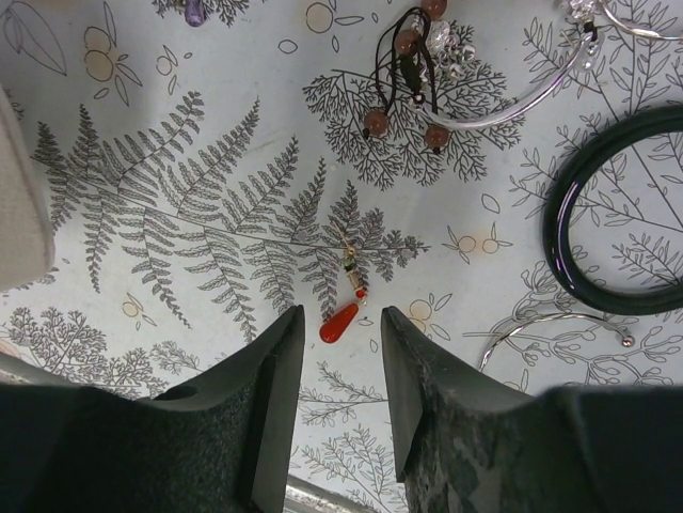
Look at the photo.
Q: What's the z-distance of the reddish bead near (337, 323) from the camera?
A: I'd estimate 17.7 cm.
